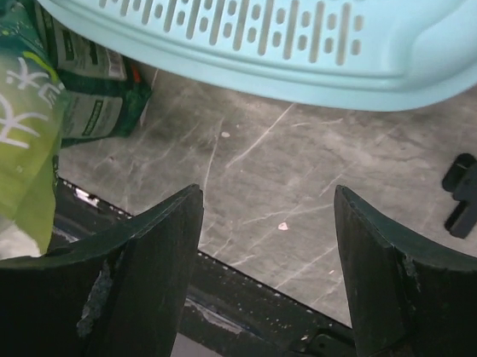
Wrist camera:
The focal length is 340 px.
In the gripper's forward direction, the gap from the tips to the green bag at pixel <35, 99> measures 6.8 centimetres.
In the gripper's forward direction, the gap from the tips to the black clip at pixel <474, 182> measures 7.2 centimetres.
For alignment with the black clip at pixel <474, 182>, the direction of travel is right.
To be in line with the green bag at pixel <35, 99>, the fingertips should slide 14.1 centimetres left.
